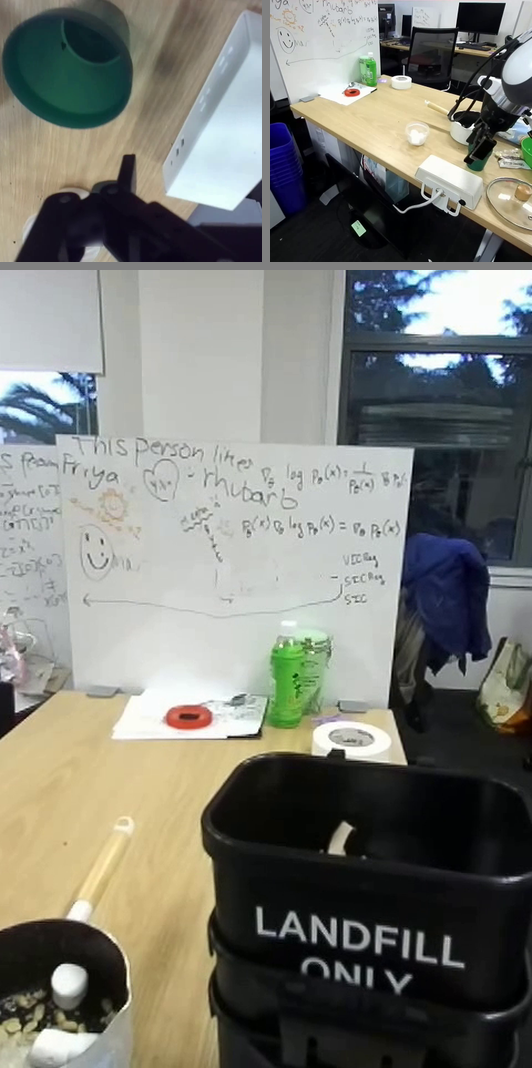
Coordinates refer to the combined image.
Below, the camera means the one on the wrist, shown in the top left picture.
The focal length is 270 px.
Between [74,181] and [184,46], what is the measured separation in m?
0.239

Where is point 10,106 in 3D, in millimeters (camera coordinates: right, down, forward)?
(-126, -26, 298)

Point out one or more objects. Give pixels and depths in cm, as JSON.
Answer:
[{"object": "cup", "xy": [68, 91], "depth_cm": 23.7}]

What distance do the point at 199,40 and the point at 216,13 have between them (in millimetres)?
25

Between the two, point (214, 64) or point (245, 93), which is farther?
point (214, 64)

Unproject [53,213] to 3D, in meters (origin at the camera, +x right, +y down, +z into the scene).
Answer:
(-0.028, 0.030, 0.102)

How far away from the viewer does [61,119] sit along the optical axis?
0.225 metres

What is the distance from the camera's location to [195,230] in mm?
82

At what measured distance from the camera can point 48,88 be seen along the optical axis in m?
0.231

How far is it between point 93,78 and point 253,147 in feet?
0.514

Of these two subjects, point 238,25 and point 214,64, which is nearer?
point 238,25

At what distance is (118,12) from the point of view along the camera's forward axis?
8.38 inches

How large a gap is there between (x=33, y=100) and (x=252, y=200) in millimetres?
1723

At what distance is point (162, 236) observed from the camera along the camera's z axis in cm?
8.1

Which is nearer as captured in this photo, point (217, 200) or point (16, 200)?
point (217, 200)

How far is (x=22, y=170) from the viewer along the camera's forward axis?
0.373 meters

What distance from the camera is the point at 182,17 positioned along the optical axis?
21.6 centimetres

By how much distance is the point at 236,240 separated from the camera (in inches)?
3.32
